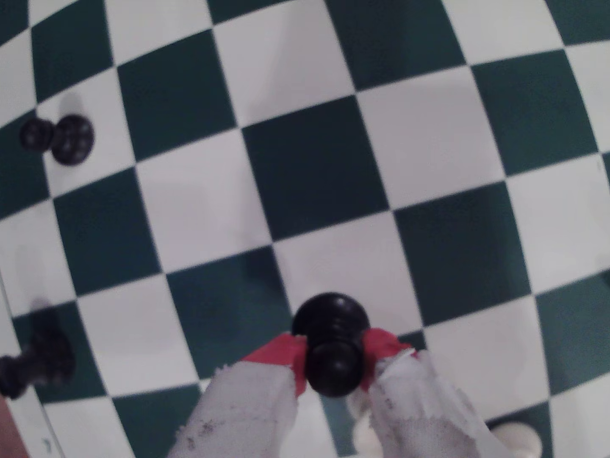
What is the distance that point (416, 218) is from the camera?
15.4 cm

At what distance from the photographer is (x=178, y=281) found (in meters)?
0.16

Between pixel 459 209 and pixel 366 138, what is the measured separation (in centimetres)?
3.5

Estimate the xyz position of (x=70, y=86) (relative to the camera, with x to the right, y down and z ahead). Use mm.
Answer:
(-86, -53, 167)

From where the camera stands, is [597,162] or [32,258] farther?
[32,258]

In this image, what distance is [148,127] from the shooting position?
0.16m

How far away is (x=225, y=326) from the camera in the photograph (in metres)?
0.16

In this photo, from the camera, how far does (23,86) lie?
170mm

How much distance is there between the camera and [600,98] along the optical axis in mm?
144

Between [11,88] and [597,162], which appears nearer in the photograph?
[597,162]

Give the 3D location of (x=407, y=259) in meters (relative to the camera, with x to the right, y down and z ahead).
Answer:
(0.031, 0.009, 0.155)

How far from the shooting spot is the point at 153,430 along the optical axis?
0.17 m

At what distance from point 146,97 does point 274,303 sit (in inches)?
3.15

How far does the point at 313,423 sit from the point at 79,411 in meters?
0.09

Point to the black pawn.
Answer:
(331, 343)

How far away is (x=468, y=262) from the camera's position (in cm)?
15.2

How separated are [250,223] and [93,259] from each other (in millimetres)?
58
